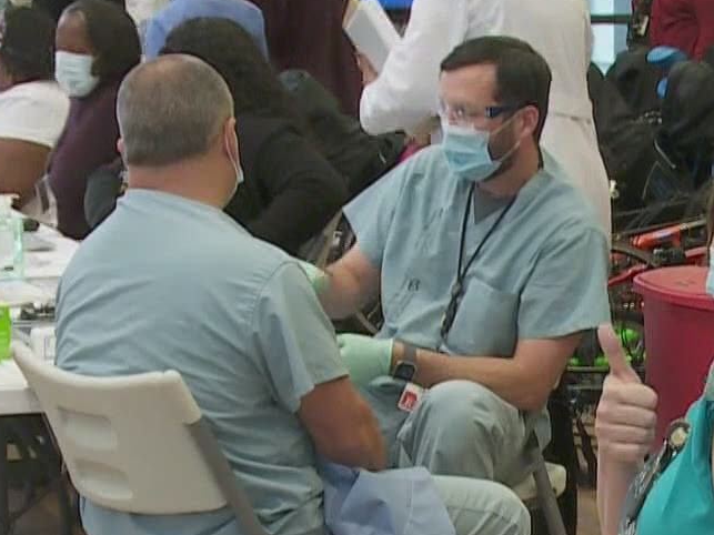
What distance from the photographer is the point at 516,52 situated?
4108mm

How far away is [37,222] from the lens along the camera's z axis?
227 inches

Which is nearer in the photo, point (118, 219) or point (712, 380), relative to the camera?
point (712, 380)

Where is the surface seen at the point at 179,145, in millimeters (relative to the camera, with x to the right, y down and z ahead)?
(-286, -197, 3408)

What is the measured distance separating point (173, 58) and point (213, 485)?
2.52ft

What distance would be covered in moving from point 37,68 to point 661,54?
7.87 ft

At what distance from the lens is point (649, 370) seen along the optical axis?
447 cm

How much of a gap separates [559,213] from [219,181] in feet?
2.91

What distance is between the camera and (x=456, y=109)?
411 cm

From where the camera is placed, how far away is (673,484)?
7.20 ft

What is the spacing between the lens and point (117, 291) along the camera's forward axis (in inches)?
133

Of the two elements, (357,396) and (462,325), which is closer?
(357,396)

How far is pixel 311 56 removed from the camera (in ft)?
25.7

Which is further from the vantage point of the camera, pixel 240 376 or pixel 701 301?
pixel 701 301

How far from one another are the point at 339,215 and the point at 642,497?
275cm

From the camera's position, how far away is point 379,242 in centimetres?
443

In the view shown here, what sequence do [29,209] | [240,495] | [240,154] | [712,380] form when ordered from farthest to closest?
[29,209] → [240,154] → [240,495] → [712,380]

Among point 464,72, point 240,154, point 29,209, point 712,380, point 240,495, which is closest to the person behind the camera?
point 712,380

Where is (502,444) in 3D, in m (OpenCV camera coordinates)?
(0.28, 0.35, 3.99)

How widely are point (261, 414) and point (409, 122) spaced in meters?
2.18

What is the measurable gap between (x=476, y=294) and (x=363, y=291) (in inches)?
15.4

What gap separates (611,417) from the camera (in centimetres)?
227

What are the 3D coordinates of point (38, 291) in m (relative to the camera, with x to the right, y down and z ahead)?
(-0.71, 0.06, 4.70)
